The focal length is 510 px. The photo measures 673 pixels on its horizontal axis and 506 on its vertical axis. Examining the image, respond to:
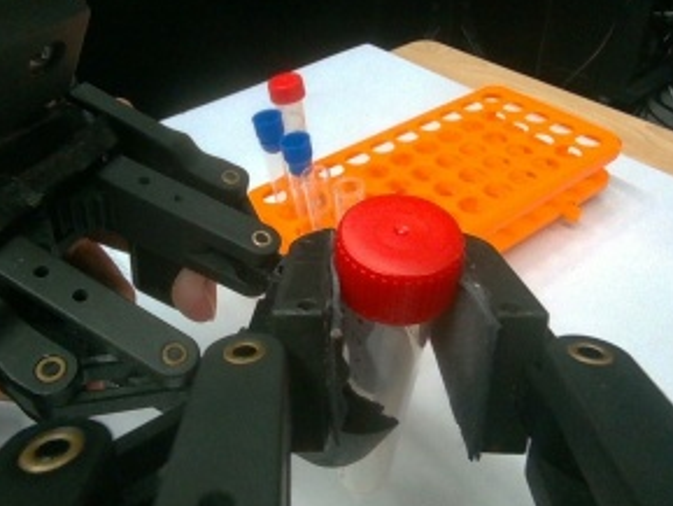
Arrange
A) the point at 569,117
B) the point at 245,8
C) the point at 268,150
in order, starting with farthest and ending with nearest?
1. the point at 245,8
2. the point at 569,117
3. the point at 268,150

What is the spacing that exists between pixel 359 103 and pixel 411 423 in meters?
0.349

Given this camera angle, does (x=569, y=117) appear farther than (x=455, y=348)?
Yes

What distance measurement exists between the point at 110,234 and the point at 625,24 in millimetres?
1609

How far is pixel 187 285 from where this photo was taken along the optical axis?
14.7 centimetres

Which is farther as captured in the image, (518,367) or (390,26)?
(390,26)

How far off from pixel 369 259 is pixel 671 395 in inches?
10.34

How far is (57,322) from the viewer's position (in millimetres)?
107

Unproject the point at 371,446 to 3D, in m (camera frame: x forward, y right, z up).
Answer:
(0.106, 0.007, -0.040)

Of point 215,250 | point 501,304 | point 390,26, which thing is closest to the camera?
point 501,304

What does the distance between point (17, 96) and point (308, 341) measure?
0.093m

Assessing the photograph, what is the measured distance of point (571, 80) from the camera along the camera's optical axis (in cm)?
149.5

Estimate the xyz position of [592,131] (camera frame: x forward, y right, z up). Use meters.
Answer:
(0.353, 0.180, 0.085)

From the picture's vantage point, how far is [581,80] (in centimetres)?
149.5

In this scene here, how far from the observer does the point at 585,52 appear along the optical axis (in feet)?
4.672

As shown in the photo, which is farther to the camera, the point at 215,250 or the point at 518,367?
the point at 215,250

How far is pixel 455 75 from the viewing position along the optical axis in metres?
0.575

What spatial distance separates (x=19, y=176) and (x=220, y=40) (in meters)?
1.121

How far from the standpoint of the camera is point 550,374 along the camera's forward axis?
6.6 cm

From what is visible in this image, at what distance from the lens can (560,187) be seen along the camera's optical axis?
323 mm

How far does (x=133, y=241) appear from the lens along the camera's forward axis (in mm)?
140

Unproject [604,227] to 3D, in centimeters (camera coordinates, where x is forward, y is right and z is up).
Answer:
(35.2, 18.7, 1.8)

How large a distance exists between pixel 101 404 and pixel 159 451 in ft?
0.153
